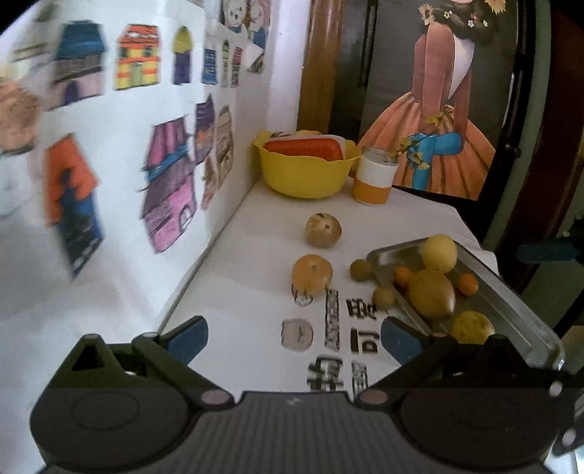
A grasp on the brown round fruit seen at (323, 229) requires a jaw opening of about 5 cm.
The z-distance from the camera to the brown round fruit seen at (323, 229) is 37 cm.
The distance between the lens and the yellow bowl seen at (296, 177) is 45 cm.
